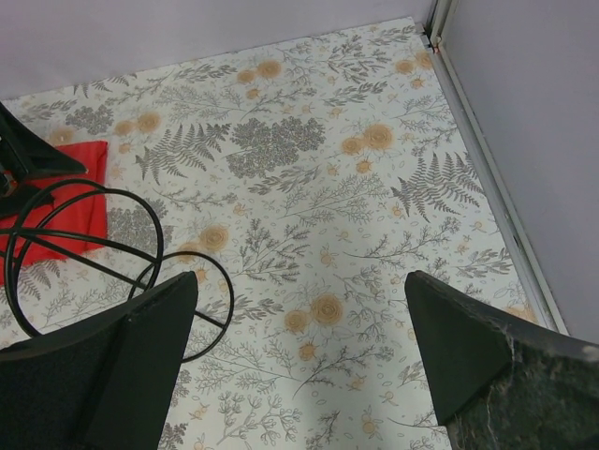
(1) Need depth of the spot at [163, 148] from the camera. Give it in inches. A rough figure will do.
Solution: In this image, the depth of the spot at [163, 148] is roughly 22 inches.
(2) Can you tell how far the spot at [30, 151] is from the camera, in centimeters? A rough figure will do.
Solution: The depth of the spot at [30, 151] is 43 centimeters.
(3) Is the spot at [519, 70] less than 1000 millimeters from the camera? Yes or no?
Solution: yes
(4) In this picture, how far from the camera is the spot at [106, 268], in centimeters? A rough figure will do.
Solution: The camera sees the spot at [106, 268] at a depth of 49 centimeters.
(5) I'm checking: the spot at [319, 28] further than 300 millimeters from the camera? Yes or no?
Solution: yes
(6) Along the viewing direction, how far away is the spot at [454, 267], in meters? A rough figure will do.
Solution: Along the camera's viewing axis, the spot at [454, 267] is 0.47 meters out.
